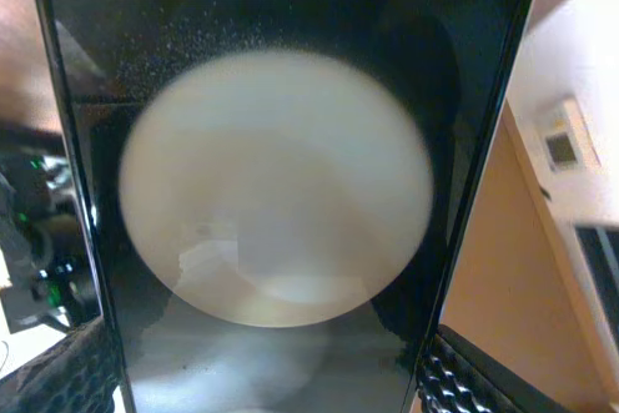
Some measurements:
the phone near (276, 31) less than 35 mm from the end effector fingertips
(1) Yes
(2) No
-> 2
